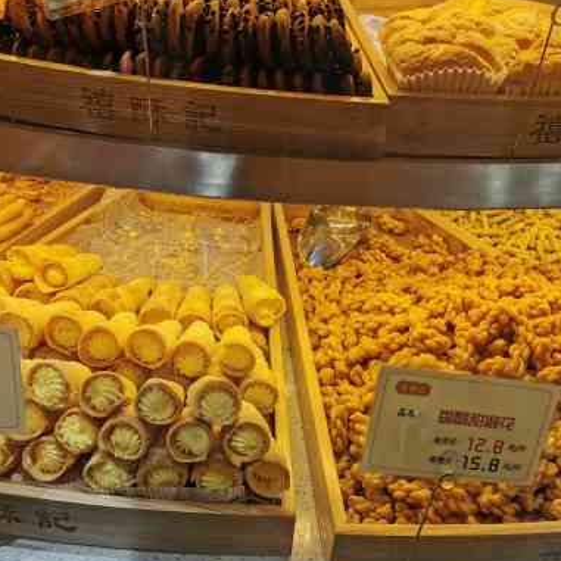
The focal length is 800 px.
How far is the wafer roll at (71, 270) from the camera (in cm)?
96.2
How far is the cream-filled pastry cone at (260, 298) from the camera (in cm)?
98.9
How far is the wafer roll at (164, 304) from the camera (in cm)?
97.1
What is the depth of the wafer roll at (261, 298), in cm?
98.9
